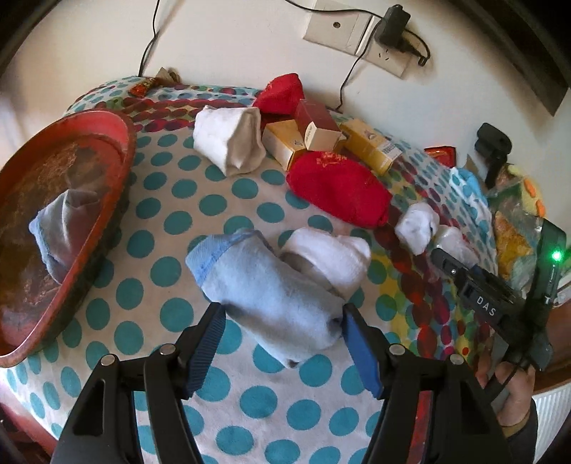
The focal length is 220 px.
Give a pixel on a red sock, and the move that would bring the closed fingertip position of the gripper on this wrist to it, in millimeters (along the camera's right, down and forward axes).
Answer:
(335, 192), offset (48, -82, 56)

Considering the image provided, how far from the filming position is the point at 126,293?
0.13 m

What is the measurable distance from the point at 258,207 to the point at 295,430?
180 mm

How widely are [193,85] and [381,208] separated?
365 mm

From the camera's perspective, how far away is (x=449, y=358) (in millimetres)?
60

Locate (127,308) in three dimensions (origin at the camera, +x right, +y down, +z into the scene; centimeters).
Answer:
(-11.0, 4.5, 12.3)

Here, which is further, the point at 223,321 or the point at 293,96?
the point at 293,96

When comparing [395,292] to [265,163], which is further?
[265,163]

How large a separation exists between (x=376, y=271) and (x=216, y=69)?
39.1cm

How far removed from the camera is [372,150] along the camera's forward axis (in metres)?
0.24

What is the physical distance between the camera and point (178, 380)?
0.194 feet

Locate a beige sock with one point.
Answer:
(228, 139)

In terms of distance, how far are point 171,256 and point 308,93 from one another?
0.34 m

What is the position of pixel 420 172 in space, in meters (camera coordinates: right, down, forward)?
(0.234, -0.123, 0.300)

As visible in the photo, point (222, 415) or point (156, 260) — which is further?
point (156, 260)

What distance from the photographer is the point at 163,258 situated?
147mm

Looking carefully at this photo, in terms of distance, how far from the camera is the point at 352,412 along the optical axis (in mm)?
121

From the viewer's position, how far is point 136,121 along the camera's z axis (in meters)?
0.22

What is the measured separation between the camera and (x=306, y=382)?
5.06 inches

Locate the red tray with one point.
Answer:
(118, 171)

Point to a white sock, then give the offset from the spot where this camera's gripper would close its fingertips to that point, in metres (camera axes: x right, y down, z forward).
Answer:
(328, 257), offset (0.030, -0.028, 0.004)

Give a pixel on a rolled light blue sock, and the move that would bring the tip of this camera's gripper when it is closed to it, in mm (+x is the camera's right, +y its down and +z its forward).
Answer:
[271, 296], offset (-5, -8, -17)
